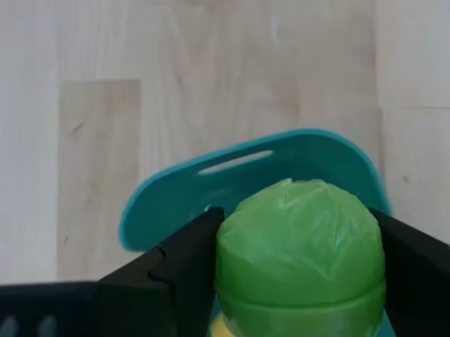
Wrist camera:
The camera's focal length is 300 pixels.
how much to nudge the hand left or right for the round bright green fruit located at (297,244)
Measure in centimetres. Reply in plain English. Probably 0.3 centimetres to the left.
